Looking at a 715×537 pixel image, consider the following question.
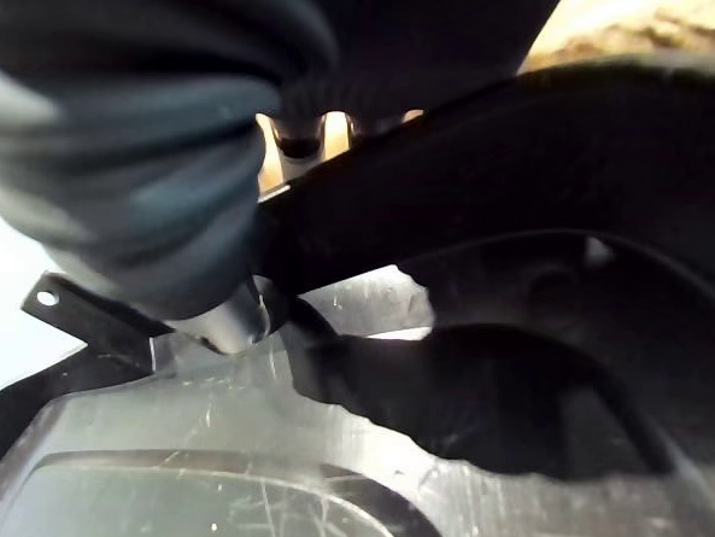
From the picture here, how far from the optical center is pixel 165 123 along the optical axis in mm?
52

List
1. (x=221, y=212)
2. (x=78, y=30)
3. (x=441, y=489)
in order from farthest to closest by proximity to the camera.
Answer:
(x=441, y=489) > (x=221, y=212) > (x=78, y=30)

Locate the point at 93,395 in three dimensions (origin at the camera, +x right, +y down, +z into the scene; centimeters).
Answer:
(-10.3, 5.0, 14.3)

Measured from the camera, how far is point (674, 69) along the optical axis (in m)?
0.098

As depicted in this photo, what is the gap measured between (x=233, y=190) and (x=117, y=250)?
0.022 m

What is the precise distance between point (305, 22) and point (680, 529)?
0.129 metres

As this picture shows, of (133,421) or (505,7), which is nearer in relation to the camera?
(505,7)

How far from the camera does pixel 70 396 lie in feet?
0.490

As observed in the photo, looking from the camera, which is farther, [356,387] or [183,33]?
[356,387]

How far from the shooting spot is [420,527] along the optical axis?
0.094m

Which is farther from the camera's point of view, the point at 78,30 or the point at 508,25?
the point at 508,25

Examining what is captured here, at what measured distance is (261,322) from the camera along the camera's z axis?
0.331 ft

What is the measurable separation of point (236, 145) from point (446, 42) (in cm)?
4.7

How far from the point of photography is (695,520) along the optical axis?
0.281ft

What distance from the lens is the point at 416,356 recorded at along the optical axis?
0.377ft

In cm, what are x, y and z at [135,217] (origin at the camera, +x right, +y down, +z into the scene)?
(-3.4, -0.8, 5.9)

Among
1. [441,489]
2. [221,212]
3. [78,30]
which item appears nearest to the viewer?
[78,30]

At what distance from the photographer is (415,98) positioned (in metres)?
0.098

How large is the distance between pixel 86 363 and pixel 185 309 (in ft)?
0.294

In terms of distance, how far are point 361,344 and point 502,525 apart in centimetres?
5.9

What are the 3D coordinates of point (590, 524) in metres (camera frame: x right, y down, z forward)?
(0.056, 0.062, 0.090)

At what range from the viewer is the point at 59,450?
13.3 centimetres

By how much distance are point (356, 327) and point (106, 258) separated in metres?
0.076
